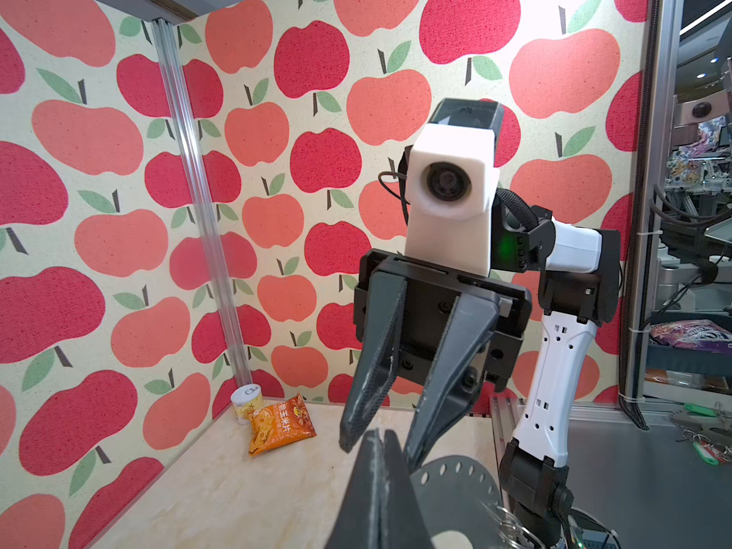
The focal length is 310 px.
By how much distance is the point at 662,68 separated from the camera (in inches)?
19.66

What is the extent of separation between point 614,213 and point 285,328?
2.762 ft

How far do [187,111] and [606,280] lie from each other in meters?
0.98

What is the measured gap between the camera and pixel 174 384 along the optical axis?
0.79 m

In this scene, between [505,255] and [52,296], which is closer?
[505,255]

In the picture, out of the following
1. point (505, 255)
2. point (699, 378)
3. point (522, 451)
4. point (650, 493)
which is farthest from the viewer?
point (699, 378)

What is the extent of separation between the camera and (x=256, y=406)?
822mm

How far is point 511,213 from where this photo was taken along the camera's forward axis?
28.1 cm

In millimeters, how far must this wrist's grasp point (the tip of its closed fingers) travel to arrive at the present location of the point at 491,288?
120

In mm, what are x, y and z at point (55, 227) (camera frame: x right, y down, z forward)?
(-571, -81, 590)

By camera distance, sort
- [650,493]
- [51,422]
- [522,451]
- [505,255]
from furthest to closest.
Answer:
[51,422], [650,493], [522,451], [505,255]

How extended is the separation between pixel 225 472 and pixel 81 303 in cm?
43.0

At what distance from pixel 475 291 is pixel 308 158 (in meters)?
0.68

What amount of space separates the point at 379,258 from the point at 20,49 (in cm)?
79.4

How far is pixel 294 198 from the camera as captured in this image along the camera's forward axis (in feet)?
2.60

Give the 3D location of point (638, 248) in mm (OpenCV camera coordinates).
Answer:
(531, -47, 574)

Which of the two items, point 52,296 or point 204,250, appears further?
point 204,250

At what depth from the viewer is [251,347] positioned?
3.187ft

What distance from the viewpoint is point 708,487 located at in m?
0.50

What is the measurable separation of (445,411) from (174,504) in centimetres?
72.4

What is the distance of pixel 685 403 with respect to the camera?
65.5 cm

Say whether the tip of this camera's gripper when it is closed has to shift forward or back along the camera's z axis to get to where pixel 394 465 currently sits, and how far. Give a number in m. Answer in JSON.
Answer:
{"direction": "back", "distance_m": 0.018}

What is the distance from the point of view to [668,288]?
577 mm

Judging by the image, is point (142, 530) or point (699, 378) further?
point (699, 378)

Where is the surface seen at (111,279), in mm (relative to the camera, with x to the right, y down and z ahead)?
(-534, 10, 670)

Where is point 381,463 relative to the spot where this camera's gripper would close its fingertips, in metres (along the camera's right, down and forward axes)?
(0.001, -0.005, -0.017)

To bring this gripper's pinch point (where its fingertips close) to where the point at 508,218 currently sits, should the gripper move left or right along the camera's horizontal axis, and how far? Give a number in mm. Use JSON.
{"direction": "right", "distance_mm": 128}
